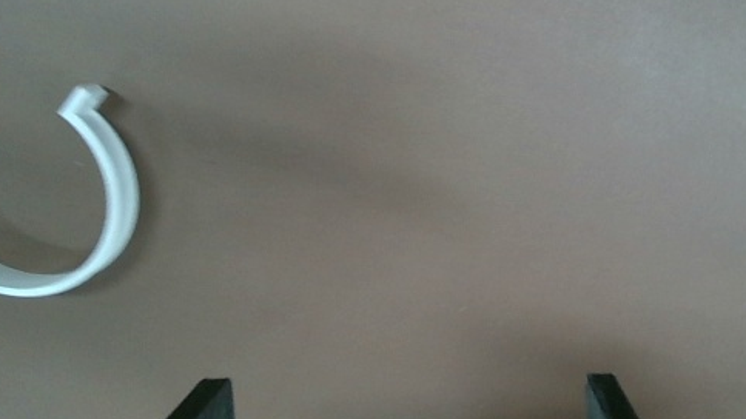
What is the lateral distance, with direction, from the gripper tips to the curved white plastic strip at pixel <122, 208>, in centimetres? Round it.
It's 23 centimetres left.
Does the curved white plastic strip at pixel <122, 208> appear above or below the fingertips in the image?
The curved white plastic strip at pixel <122, 208> appears above the fingertips in the image.
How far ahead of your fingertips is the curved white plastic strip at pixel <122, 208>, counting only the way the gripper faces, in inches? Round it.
Around 10 inches forward.
